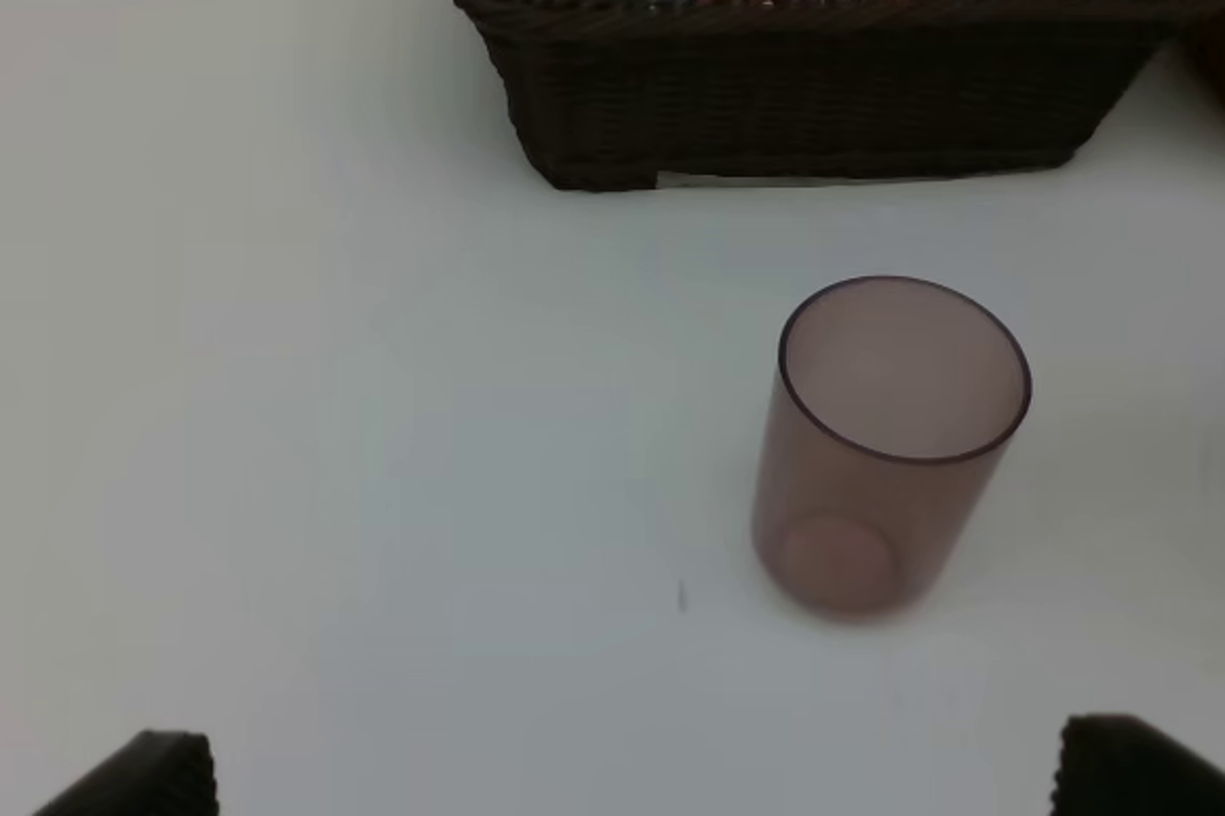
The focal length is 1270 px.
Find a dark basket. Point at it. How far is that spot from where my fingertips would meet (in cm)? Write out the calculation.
Where the fingertips would meet: at (633, 765), depth ~ 12.4 cm
Dark basket: at (823, 98), depth ~ 49.4 cm
Ahead = object depth - fingertip depth = 49.4 - 12.4 = 37.0 cm
Right of the fingertips ~ 8.3 cm
Down from the fingertips ~ -16.7 cm
Straight-line distance = sqrt(ahead**2 + right**2 + down**2) = sqrt(37.0**2 + 8.3**2 + (-16.7)**2) = 41.4 cm
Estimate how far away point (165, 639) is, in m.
0.396
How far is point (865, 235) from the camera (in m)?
0.522
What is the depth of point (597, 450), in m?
0.449
